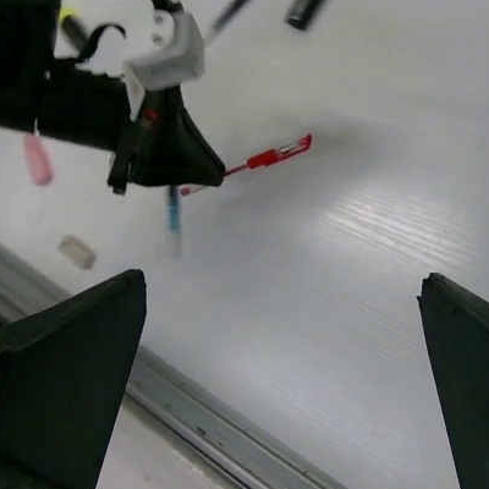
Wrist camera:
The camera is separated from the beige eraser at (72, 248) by 59 cm.
